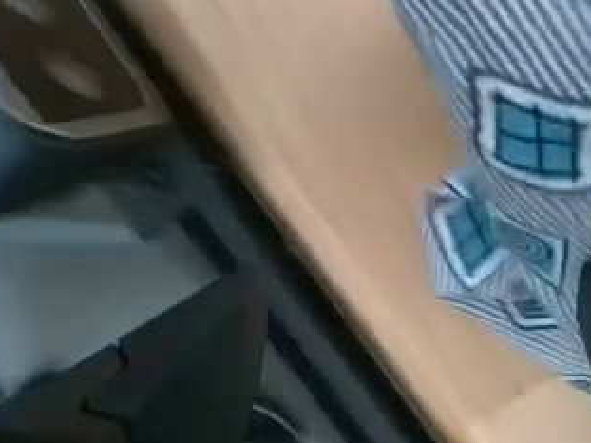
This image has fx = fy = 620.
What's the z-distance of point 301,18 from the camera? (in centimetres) 14.8 centimetres
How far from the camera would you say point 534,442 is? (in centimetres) 15.8 centimetres
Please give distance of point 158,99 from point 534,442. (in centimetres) 12.8 centimetres
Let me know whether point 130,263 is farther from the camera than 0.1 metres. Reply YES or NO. YES
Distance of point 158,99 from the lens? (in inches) 5.9 inches
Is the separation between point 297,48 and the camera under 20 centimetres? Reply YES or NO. YES
